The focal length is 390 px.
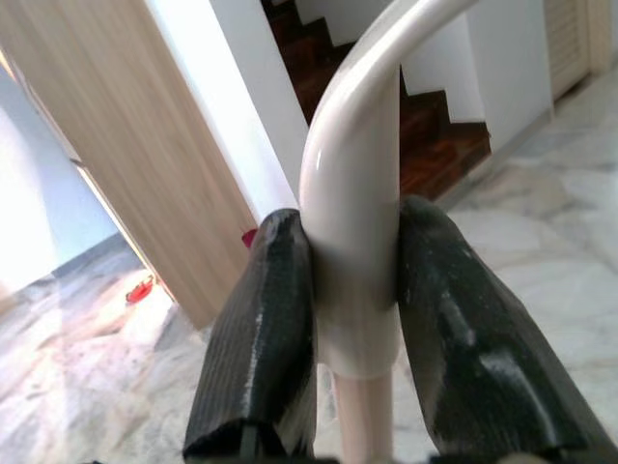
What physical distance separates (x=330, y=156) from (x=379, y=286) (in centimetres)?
3.1

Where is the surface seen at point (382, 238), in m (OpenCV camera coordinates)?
(0.015, 0.003, 0.079)

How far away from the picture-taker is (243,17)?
100.9cm

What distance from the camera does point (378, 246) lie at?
7.9cm

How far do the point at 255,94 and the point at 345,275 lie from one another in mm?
1034

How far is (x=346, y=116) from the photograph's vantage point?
0.07m

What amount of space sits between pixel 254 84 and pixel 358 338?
103.2 centimetres

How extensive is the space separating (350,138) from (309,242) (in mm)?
23

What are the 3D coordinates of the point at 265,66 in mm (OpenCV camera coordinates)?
(-116, -422, 1036)

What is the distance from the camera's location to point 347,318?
0.292 ft

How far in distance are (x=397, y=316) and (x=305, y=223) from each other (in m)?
0.03

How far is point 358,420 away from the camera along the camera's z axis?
11.1cm

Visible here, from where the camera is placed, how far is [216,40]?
102.5cm

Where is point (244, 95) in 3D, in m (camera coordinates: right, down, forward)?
(-0.173, -0.353, 1.060)

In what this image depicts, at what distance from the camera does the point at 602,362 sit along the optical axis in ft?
2.83

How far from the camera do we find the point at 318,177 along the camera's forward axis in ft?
0.24

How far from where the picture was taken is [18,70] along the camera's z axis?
1.13 metres
